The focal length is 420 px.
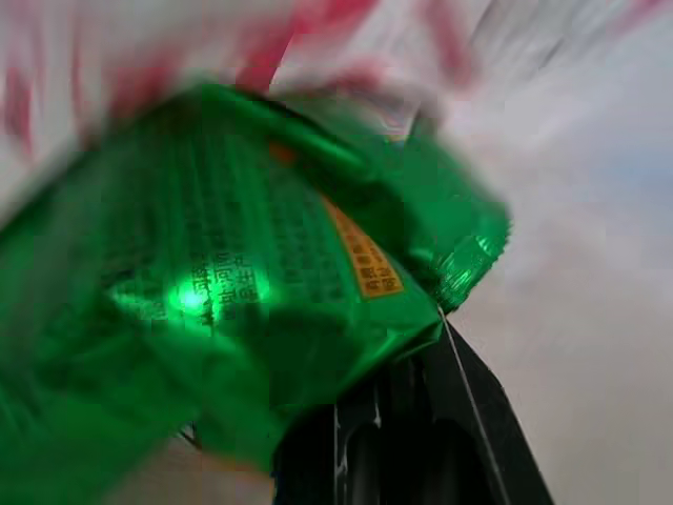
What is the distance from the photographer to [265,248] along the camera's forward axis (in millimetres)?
65

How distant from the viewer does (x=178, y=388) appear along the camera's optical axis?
64 mm

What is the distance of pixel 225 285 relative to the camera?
60 mm

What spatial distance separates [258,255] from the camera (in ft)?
0.209

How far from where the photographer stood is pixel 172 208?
2.77 inches

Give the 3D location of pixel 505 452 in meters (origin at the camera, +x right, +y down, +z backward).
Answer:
(0.025, 0.028, -0.058)

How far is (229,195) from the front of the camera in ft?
0.236

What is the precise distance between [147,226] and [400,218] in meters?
0.048

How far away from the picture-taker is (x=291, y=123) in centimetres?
9.4

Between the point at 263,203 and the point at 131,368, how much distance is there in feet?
0.111

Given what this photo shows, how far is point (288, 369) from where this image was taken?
6.0cm

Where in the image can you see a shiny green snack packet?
(232, 296)

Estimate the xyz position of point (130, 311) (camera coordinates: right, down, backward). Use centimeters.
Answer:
(-2.9, 0.9, -5.9)

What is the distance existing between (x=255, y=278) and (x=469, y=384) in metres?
0.037

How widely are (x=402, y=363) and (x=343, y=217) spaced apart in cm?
2.7
